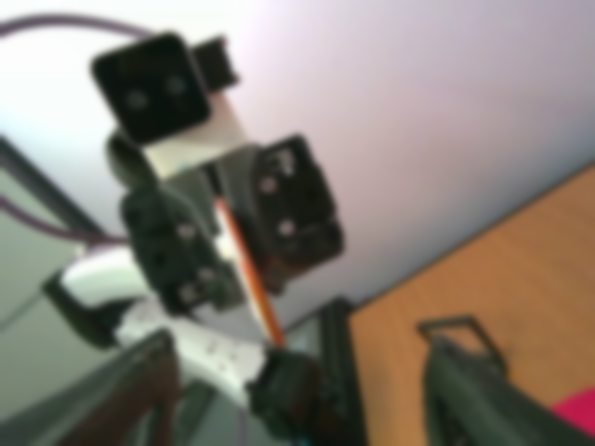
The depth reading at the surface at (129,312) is 0.467 m.
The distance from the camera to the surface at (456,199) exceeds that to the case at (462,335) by 0.190 m.
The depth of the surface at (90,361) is 0.932 m.
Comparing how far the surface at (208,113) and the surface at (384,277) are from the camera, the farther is the surface at (384,277).
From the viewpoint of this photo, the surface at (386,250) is 0.710 m away.
